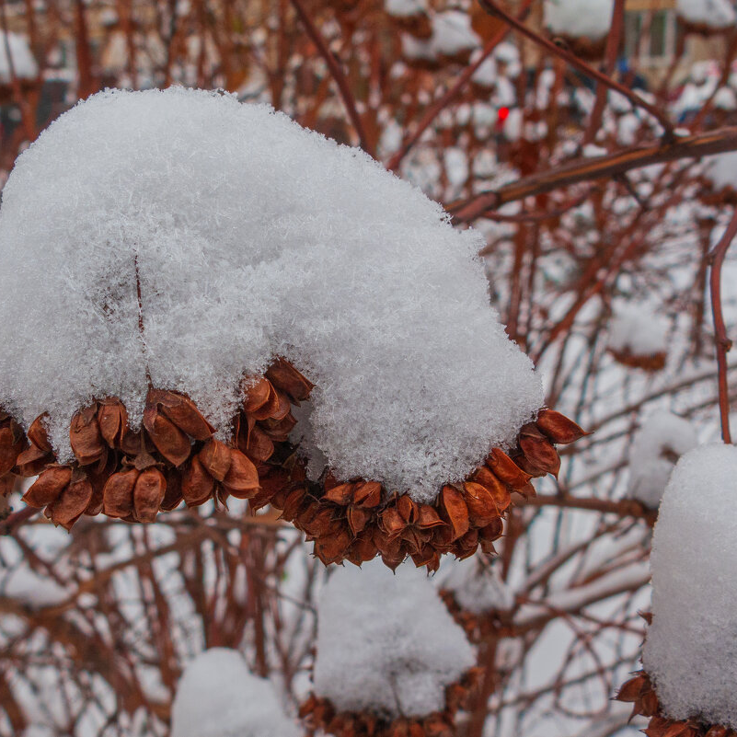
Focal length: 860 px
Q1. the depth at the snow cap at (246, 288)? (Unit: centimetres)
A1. It's about 13.0 centimetres away.

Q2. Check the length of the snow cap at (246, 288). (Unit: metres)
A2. About 0.087 metres, I think.

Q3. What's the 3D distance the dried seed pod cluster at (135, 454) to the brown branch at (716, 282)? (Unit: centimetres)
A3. Somewhere around 11.6 centimetres.

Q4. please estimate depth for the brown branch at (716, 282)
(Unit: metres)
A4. Approximately 0.166 metres.

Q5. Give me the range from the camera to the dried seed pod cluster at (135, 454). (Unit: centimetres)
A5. 12.0 centimetres or so.

